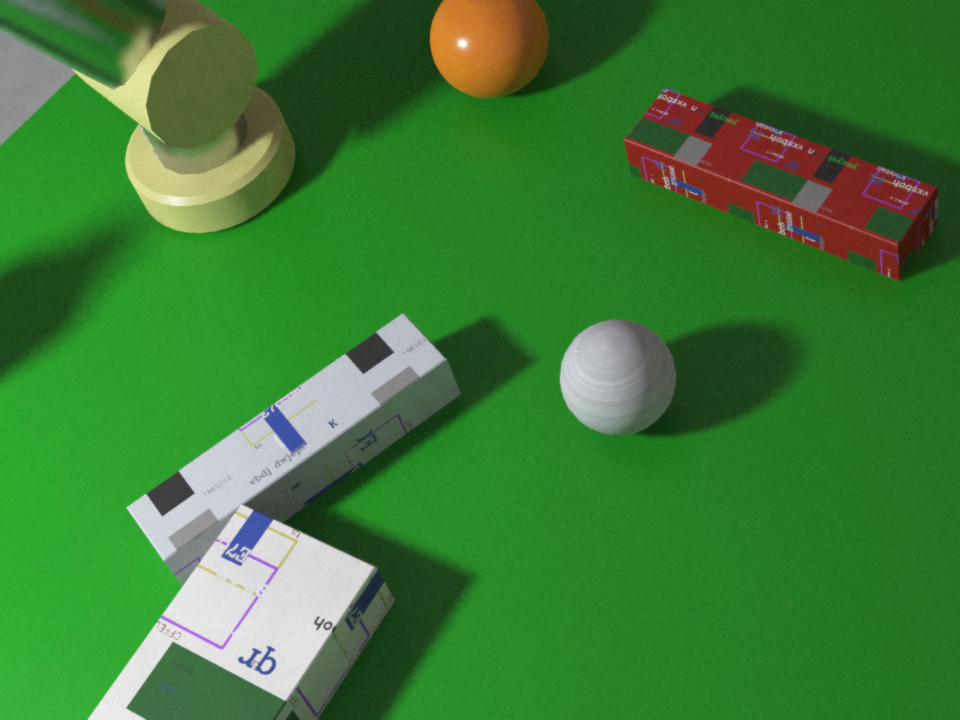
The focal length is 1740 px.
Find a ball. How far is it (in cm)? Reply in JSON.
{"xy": [617, 377], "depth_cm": 91.2}
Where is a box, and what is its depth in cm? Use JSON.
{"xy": [300, 443], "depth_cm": 95.5}
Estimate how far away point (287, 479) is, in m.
0.950
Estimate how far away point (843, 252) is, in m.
0.989
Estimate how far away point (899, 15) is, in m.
1.091
